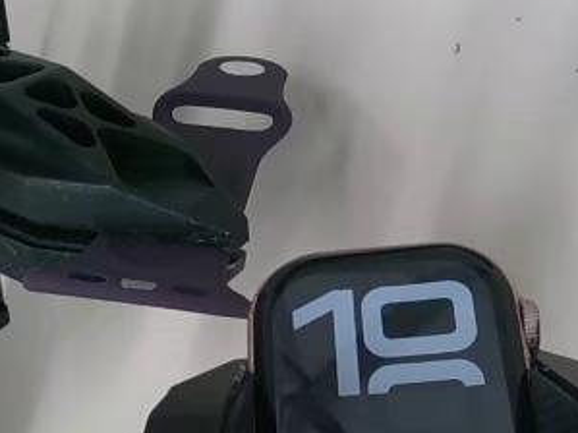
Prompt: Range to point (145, 153) (millimetres)? A rough figure will do.
Response: 119

Prompt: Depth of point (169, 70) from the viewer (millimetres)? A rough figure will do.
Response: 238

Prompt: What depth would a depth sensor at the camera report for point (314, 304) (millimetres)? A rough figure will do.
Response: 97

